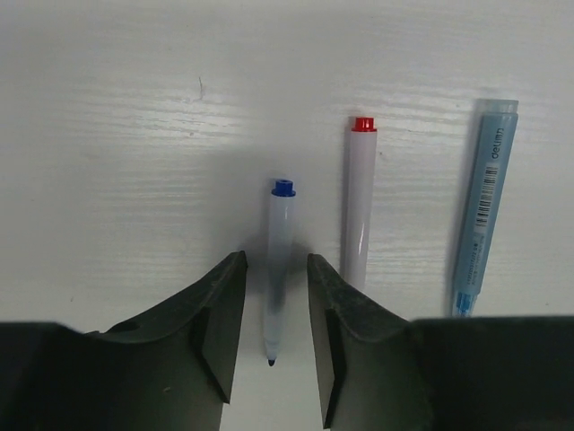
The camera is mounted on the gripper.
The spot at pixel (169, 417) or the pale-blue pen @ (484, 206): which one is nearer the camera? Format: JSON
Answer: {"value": "spot at pixel (169, 417)"}
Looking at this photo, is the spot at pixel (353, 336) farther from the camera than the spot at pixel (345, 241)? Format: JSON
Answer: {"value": false}
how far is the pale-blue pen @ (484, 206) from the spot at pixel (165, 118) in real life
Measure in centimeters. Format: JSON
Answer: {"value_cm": 12.9}
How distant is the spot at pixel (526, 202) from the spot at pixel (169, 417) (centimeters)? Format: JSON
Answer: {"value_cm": 15.4}
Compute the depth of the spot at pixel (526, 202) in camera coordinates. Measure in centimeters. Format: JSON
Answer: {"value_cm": 14.7}
